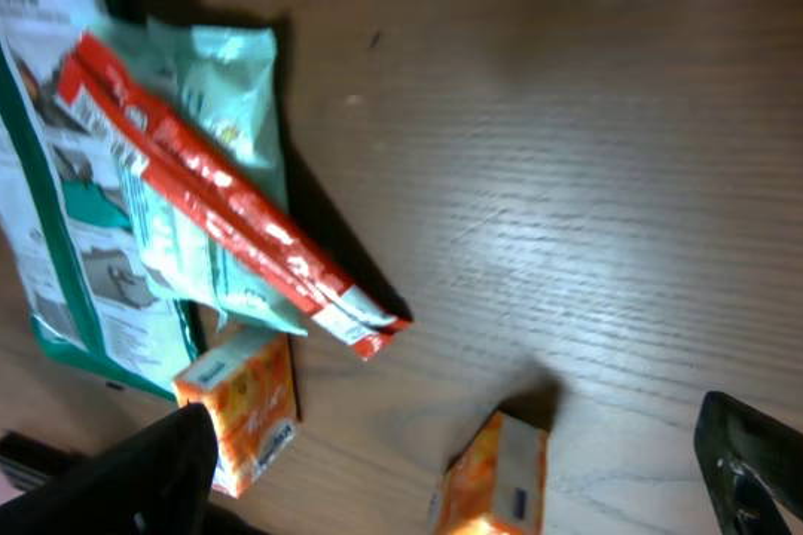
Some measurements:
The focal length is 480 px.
> Of the red packet at (168, 155) and the orange plastic-wrapped packet at (488, 497), which is closer to the fingertips on the gripper?
The orange plastic-wrapped packet.
> Getting the orange plastic-wrapped packet at (488, 497) to the barcode at (85, 109) means moving it which way on screen, right or left?
Left.
> To reach the orange plastic-wrapped packet at (488, 497) in this image, which way should the barcode at (85, 109) go vertically?
Down.
> Along the gripper's pointing axis, does a displacement of 2 inches leave the fingertips short of the plane level with the barcode at (85, 109)? Yes or no?
Yes.
